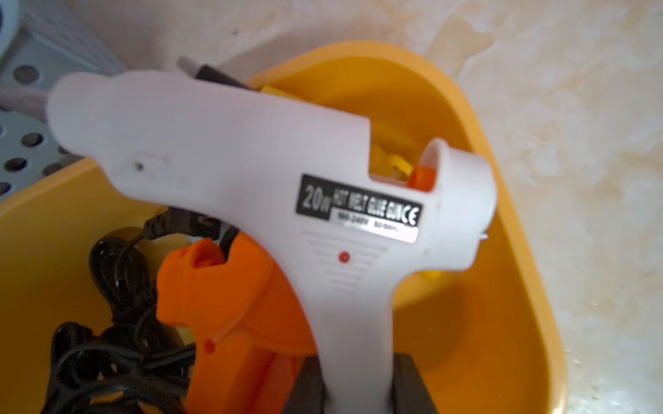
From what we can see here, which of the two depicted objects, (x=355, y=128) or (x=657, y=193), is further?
(x=657, y=193)

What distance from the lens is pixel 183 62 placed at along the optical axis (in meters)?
0.198

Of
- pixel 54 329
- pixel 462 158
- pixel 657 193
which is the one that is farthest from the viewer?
pixel 54 329

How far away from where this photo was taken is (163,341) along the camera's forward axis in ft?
0.562

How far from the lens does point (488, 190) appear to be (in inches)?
2.63

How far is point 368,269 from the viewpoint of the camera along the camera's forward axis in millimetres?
70

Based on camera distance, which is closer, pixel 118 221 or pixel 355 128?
pixel 355 128

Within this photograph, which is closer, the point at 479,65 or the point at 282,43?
the point at 479,65

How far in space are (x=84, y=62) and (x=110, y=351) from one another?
13.5 centimetres

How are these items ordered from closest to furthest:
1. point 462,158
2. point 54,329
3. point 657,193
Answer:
point 462,158 < point 657,193 < point 54,329

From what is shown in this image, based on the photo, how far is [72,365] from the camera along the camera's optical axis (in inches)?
5.76

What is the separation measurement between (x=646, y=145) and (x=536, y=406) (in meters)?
0.136

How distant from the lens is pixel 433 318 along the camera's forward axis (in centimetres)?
14.6

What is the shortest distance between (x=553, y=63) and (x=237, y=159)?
171 millimetres

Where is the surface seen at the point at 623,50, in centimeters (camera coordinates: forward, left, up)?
(13.5, -15.2, 7.7)

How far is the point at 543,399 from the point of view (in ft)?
0.283

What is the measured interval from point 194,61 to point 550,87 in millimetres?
216

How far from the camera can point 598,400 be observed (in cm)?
13.1

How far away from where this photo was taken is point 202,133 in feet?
0.237

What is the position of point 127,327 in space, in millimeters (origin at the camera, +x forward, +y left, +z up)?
(169, 113, -63)

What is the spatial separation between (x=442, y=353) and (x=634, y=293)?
3.94 inches

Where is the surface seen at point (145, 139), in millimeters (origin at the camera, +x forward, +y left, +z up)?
(73, 45, 15)

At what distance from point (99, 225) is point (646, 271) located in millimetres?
282
